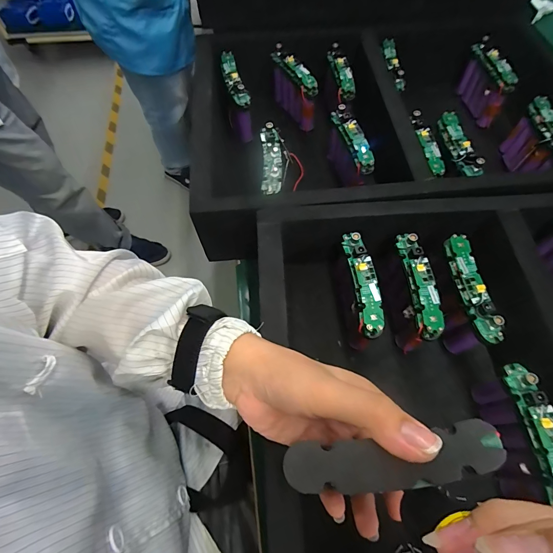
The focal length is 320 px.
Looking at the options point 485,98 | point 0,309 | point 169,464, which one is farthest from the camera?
point 485,98

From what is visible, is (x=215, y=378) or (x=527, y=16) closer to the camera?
(x=215, y=378)

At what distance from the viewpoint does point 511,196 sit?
14.38 inches

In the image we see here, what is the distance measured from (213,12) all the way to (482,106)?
449 millimetres

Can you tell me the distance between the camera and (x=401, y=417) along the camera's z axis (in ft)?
0.546

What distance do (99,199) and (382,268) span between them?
1.509 metres

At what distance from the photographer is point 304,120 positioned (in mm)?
534

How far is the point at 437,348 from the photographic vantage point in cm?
38.5

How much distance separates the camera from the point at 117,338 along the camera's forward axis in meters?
0.264

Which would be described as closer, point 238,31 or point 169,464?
point 169,464

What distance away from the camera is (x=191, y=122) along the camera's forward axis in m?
1.151

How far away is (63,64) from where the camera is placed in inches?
77.70

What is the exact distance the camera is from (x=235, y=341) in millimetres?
236

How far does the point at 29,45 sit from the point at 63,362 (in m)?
2.481

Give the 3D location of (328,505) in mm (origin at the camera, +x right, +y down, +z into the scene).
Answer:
(37, 161, 229)

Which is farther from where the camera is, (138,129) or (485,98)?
(138,129)

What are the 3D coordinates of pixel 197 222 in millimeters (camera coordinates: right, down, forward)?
(-93, -63, 385)

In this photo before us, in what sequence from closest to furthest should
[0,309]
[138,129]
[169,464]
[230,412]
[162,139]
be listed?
[0,309]
[169,464]
[230,412]
[162,139]
[138,129]

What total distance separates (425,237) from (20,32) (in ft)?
8.331

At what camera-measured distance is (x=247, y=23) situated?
0.505 meters

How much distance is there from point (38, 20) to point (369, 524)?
2.666 m

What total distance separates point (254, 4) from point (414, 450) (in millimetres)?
590

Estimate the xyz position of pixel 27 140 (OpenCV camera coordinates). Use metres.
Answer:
(-0.627, -0.343, 0.817)
